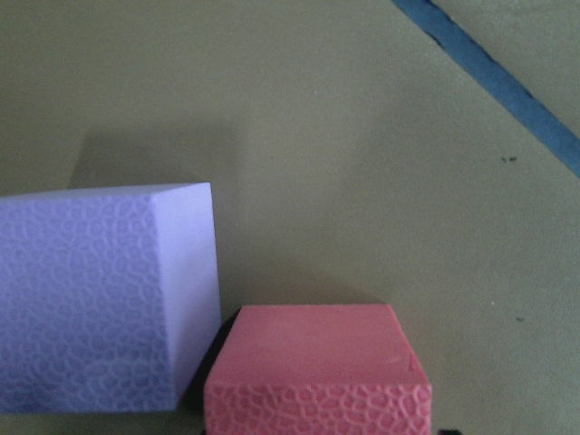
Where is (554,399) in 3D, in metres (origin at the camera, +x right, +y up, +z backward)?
(0.108, -0.076, -0.172)

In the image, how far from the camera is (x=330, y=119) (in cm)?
16.2

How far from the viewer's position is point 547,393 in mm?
172

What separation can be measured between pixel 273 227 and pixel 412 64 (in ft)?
0.269

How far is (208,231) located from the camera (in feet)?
0.532

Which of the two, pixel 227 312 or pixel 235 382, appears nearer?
pixel 235 382

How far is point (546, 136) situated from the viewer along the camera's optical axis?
0.521ft

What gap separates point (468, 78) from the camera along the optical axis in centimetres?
15.8

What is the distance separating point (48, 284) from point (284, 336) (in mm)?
73

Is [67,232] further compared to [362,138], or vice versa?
[362,138]

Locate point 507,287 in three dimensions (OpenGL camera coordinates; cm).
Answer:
(8.6, -2.9, -16.7)

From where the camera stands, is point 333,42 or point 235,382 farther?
point 333,42

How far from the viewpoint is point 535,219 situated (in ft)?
0.535

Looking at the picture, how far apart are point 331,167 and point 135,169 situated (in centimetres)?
7.9

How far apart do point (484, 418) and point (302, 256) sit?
0.102 meters

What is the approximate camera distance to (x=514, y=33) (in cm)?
15.5

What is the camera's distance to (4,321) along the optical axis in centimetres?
11.6

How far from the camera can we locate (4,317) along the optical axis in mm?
116

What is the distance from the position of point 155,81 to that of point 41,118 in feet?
0.162

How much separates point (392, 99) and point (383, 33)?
0.025 metres

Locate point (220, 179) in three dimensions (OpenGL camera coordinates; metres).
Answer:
(-0.028, 0.015, -0.168)
